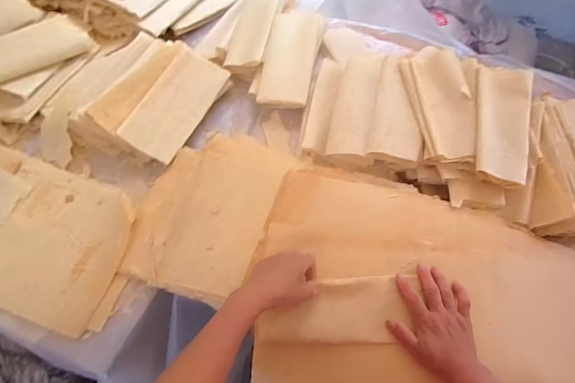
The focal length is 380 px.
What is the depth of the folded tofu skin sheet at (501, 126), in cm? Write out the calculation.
Endpoints: (506, 68), (499, 184)
True size ≈ 22.8 cm
Apparent size = √((506 − 499)² + (184 − 68)²) = 116 px
Distance = focal length × true size / apparent size = 380 × 22.8 / 116 = 74.7 cm
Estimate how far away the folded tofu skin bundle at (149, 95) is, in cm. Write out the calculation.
Endpoints: (185, 45), (107, 152)
True size ≈ 27.5 cm
Apparent size = √((185 − 107)² + (152 − 45)²) = 132 px
Distance = focal length × true size / apparent size = 380 × 27.5 / 132 = 79.2 cm
